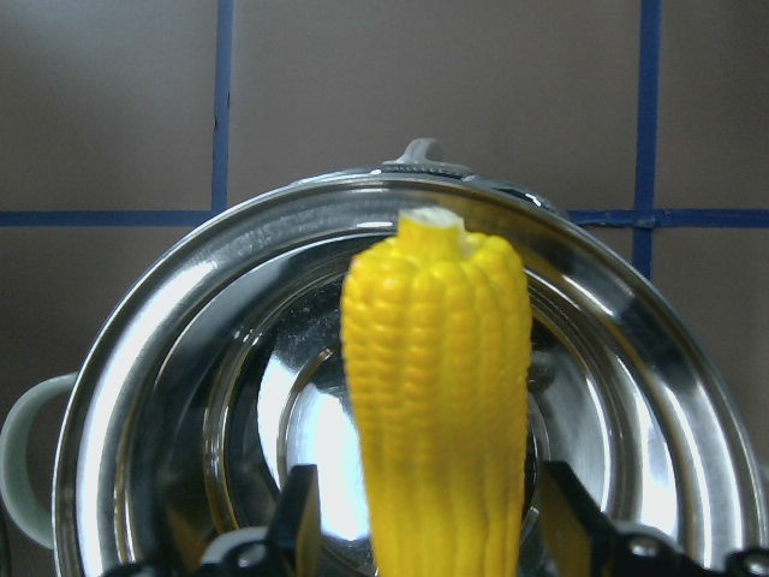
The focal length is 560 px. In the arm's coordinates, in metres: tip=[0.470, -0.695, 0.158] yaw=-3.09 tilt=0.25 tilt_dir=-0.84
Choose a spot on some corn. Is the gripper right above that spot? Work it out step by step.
Corn: pixel (436, 311)
Where the gripper would land: (428, 491)
Gap right in the image ≈ 0.005 m
Gap up in the image ≈ 0.050 m
Image right, in the arm's axes = (cos(yaw), sin(yaw)) = (cos(-3.09), sin(-3.09)) = (-0.999, -0.052)
Image up, in the arm's axes = (-sin(yaw), cos(yaw)) = (0.052, -0.999)
Move = gap right * image right + gap up * image up = 0.005 * (-0.999, -0.052) + 0.050 * (0.052, -0.999) = (-0.002, -0.050) m
Target = tip + move = (0.470, -0.695) + (-0.002, -0.050) = (0.468, -0.745) m
Length of the move = sqrt((-0.002)^2 + (-0.050)^2) = 0.050 m
Lined up (within 0.02 m)? 0.050 >= 0.02, so no
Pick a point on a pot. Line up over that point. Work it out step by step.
Pot: pixel (209, 390)
Where the gripper would land: (428, 491)
Gap right in the image ≈ -0.104 m
Gap up in the image ≈ 0.022 m
Image right, in the arm's axes = (cos(yaw), sin(yaw)) = (cos(-3.09), sin(-3.09)) = (-0.999, -0.052)
Image up, in the arm's axes = (-sin(yaw), cos(yaw)) = (0.052, -0.999)
Move = gap right * image right + gap up * image up = -0.104 * (-0.999, -0.052) + 0.022 * (0.052, -0.999) = (0.105, -0.017) m
Target = tip + move = (0.470, -0.695) + (0.105, -0.017) = (0.575, -0.712) m
Length of the move = sqrt(0.105^2 + (-0.017)^2) = 0.106 m
Lined up to begin with (within 0.02 m)? 0.106 >= 0.02, so no
